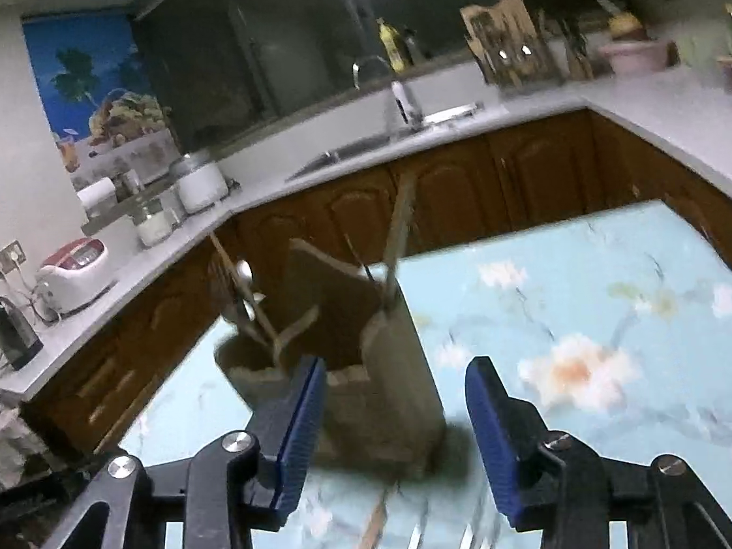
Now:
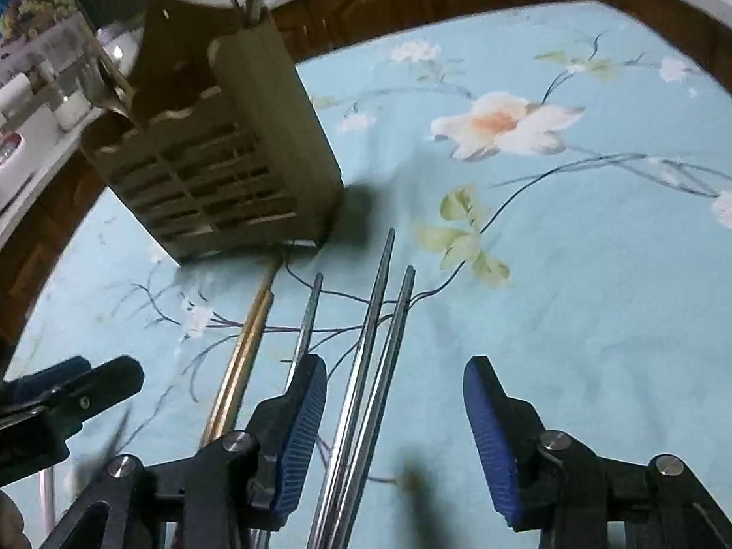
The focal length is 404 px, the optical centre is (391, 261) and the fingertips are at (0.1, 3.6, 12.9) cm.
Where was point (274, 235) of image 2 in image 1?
[386, 460]
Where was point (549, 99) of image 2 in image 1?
[618, 346]
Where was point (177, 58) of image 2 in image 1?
[312, 302]
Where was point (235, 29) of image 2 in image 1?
[374, 305]
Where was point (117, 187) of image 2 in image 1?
[244, 398]
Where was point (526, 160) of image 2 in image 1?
[595, 415]
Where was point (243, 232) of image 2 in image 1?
[360, 456]
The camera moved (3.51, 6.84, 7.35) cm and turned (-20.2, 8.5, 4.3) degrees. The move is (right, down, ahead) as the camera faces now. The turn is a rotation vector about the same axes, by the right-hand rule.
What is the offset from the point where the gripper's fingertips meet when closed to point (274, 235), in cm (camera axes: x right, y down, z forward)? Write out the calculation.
Same point in image 1: (386, 460)
Lens distortion: too large to triangulate
Estimated depth ≈ 25.1 cm
Right of the camera ≈ -7.5 cm
Down from the camera ≈ -1.6 cm
From the fingertips = (right, down, depth) − fingertips = (-7.5, -1.6, 25.1) − (0.1, 3.6, 12.9) = (-7.6, -5.2, 12.2) cm
Would closing now pinch that exact spot? no
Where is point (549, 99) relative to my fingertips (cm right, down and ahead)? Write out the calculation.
Same point in image 1: (618, 346)
Lens distortion: too large to triangulate
Estimated depth ≈ 27.5 cm
Right of the camera ≈ 12.1 cm
Down from the camera ≈ -12.4 cm
From the fingertips = (right, down, depth) − fingertips = (12.1, -12.4, 27.5) − (0.1, 3.6, 12.9) = (12.0, -16.0, 14.6) cm
Would closing now pinch that exact spot? no
